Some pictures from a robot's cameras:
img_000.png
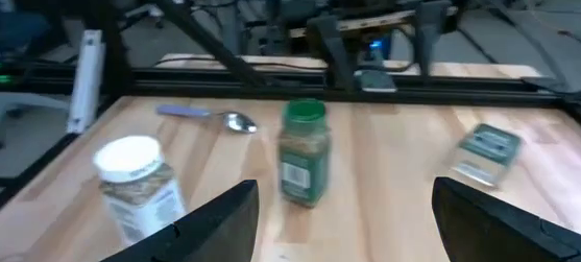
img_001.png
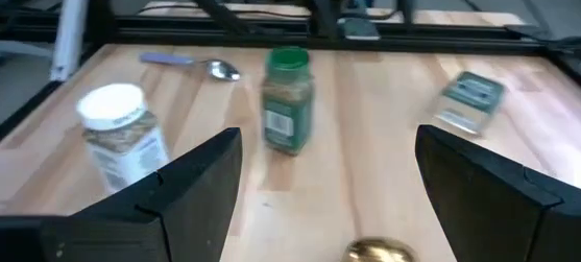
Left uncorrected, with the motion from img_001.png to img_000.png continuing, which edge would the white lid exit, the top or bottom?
Bottom
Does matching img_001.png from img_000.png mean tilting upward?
No
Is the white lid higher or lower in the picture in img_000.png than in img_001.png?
Lower
